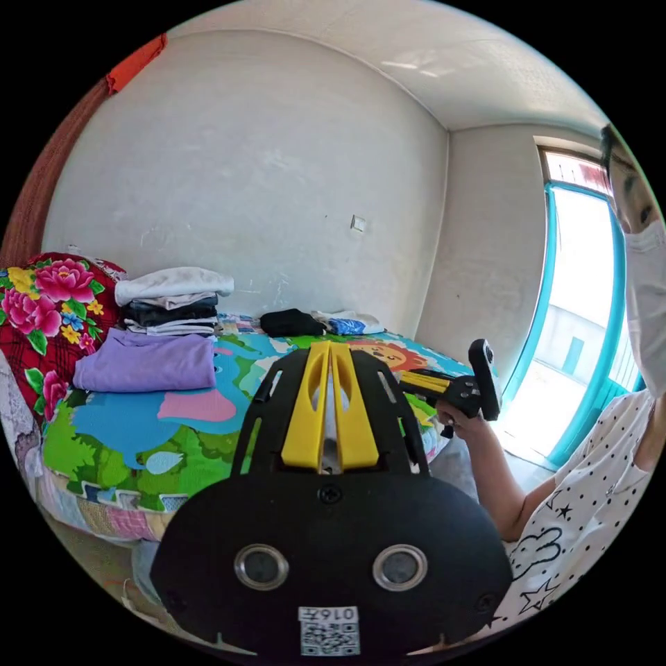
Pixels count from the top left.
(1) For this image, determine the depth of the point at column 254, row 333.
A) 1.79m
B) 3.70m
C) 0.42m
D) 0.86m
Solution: D
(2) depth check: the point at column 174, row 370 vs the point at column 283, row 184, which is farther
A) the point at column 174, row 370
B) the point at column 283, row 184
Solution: B
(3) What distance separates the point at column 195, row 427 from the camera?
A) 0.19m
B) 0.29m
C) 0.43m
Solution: B
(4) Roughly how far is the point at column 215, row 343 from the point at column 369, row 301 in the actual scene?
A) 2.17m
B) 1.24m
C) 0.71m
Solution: B
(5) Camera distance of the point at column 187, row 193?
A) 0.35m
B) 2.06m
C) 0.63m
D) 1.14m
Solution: C
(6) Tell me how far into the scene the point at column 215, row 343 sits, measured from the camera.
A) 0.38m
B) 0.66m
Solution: B
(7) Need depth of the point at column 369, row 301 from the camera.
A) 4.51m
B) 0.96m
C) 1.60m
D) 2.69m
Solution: C
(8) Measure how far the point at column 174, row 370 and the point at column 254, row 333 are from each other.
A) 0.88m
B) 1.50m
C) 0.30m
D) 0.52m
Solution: D
